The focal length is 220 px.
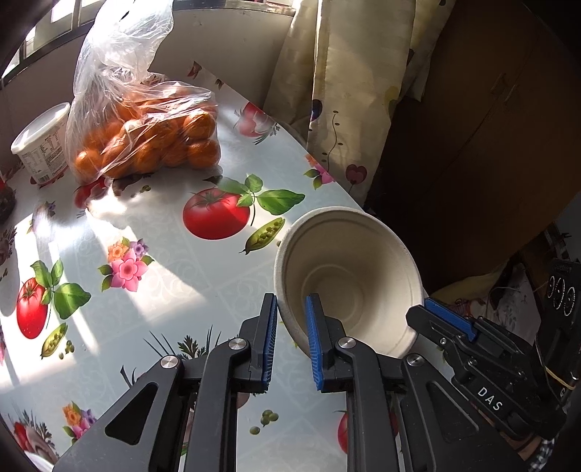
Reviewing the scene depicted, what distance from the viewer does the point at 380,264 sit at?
189mm

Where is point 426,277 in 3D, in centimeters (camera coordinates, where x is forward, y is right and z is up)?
(82.6, 59.8, -14.8)

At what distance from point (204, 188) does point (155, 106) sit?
0.127m

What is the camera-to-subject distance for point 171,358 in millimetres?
67

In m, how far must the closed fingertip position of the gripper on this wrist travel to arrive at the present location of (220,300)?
0.071

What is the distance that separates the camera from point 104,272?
0.152 metres

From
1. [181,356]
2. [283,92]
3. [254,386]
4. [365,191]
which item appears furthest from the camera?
[283,92]

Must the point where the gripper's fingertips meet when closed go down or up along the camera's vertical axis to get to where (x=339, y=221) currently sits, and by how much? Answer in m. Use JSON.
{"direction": "up", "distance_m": 0.053}

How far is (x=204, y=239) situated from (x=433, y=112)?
816 millimetres

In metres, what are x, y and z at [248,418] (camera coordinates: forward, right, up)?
(0.127, -0.031, -0.132)

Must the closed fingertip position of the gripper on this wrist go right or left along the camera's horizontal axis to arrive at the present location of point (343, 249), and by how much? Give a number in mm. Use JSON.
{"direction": "right", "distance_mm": 49}

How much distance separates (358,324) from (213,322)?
0.123 meters

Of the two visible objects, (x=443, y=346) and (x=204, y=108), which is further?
(x=204, y=108)

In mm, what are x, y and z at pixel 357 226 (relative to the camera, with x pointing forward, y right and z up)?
(187, 59, 15)

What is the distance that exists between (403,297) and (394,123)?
0.775 m

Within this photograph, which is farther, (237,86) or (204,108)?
(237,86)

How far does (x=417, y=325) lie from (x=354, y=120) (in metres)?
0.346

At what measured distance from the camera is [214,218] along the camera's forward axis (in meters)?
0.212

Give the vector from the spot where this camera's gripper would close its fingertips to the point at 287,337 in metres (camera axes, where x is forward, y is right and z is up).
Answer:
(0.039, -0.001, -0.041)

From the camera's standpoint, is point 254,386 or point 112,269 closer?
point 254,386

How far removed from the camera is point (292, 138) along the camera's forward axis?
0.260m

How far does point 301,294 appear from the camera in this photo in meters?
0.179

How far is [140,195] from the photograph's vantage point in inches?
8.03

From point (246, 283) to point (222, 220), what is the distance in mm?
70

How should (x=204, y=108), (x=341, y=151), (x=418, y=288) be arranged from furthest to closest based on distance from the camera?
(x=341, y=151) > (x=204, y=108) > (x=418, y=288)

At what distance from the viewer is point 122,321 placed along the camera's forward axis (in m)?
0.138

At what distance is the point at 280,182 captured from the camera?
0.839 feet
